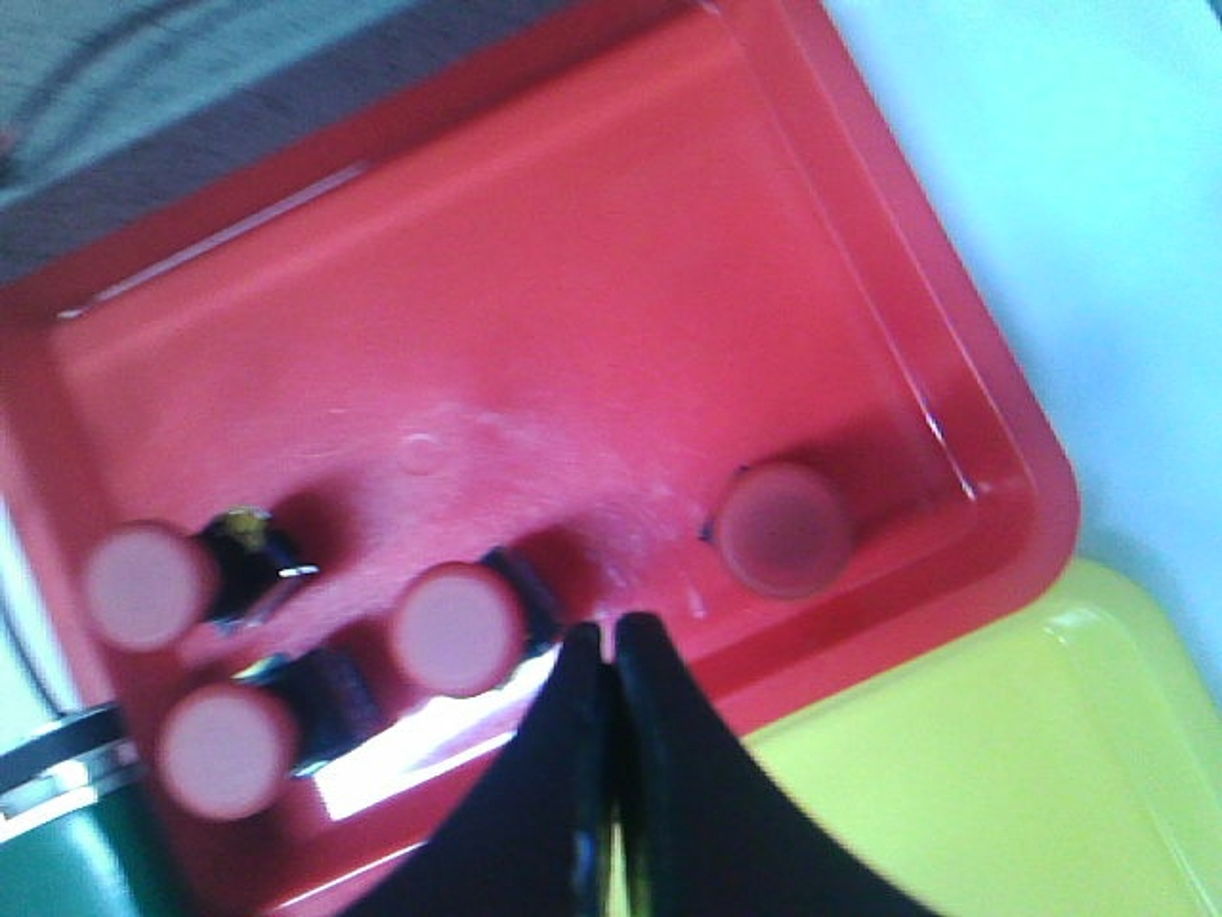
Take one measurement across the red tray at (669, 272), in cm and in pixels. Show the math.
True span ≈ 31.7 cm
Edges: (64, 637), (954, 255)
Span in pixels = √((954 - 64)² + (637 - 255)²) = 969 px
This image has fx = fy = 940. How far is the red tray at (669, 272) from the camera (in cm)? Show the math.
Distance from the camera = focal length × true span / span in pixels = 940 × 31.7 / 969 = 30.8 cm
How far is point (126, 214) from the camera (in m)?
0.29
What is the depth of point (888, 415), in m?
0.32
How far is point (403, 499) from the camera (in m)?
0.34
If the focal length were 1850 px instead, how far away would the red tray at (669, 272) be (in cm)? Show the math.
Distance from the camera = focal length × true span / span in pixels = 1850 × 31.7 / 969 = 60.5 cm
